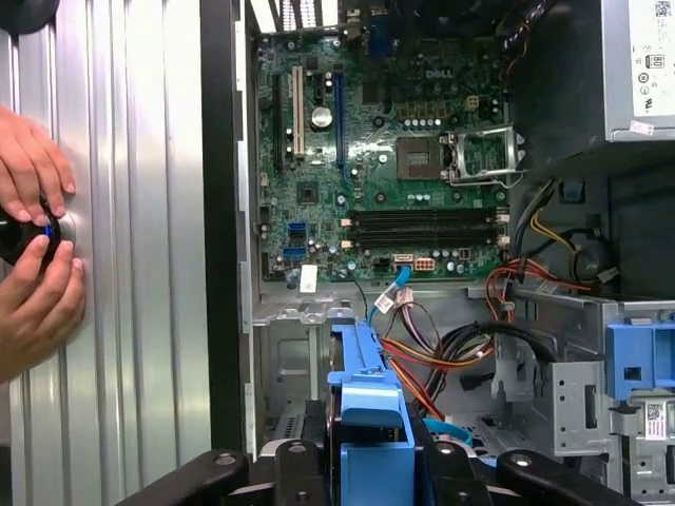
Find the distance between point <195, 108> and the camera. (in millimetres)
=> About 430 millimetres.
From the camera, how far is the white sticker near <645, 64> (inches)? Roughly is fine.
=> Looks like 11 inches.
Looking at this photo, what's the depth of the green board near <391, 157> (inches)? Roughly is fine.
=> About 16 inches.
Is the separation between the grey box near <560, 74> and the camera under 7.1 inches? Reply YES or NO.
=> NO
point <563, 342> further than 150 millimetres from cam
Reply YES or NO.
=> YES
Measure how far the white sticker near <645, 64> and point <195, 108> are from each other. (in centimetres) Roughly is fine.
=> My estimate is 38 centimetres.
